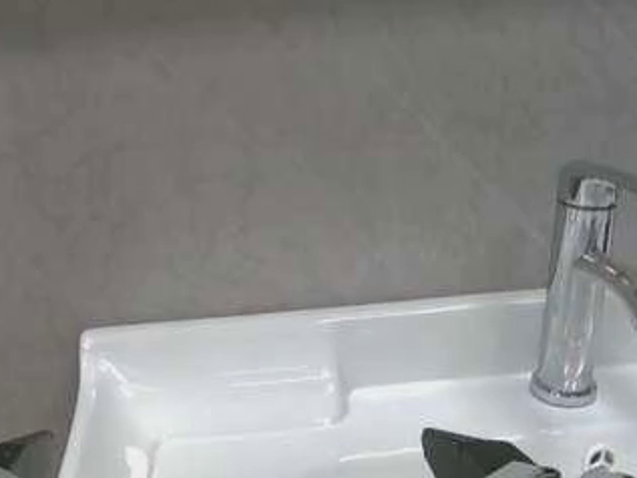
how far away is the point at (x=77, y=416) from the point at (x=59, y=57)
a. 278 millimeters
b. 453 millimeters
a. 278 millimeters

Tell me the distance from the viewpoint to the point at (x=575, y=91).
a. 1420 millimeters
b. 686 millimeters
c. 987 millimeters
b. 686 millimeters

Camera-to-point at (x=631, y=446) range?
a. 169 millimeters
b. 637 millimeters
c. 328 millimeters
d. 1235 millimeters
b. 637 millimeters

What's the depth of the point at (x=463, y=123) in this frame?
a. 150 millimeters
b. 1434 millimeters
c. 675 millimeters
d. 318 millimeters
c. 675 millimeters

Is the point at (x=503, y=292) nearer the camera than the point at (x=77, y=416) is?
a. Yes
b. No
b. No

Quick one: depth of the point at (x=59, y=57)?
a. 2455 millimeters
b. 598 millimeters
c. 1533 millimeters
d. 958 millimeters
b. 598 millimeters

